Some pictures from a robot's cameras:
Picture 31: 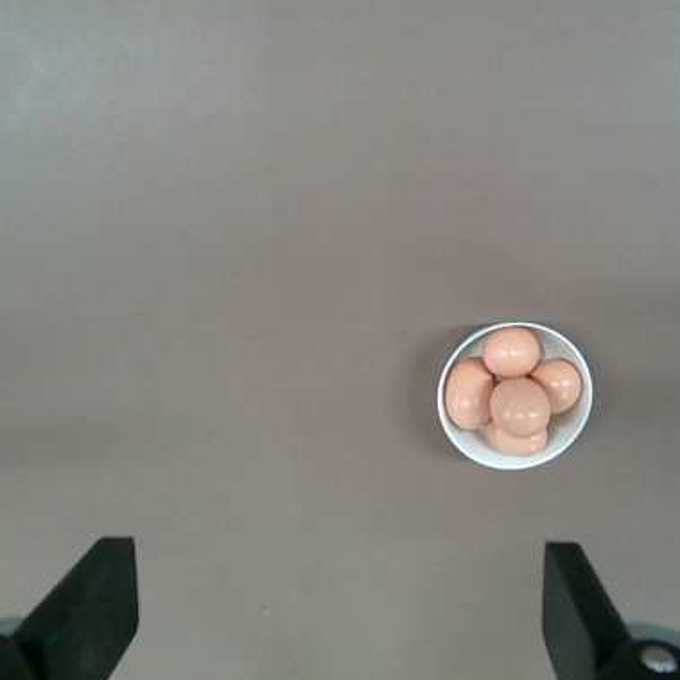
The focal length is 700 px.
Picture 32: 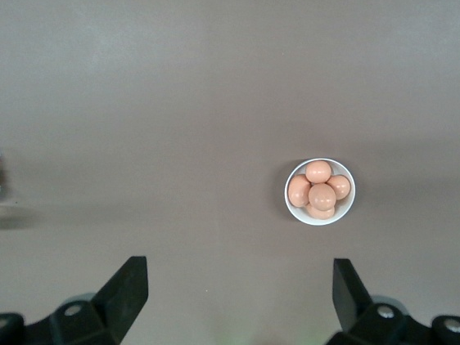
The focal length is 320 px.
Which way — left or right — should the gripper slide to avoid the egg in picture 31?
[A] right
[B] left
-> [B]
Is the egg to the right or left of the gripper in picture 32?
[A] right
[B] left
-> [A]
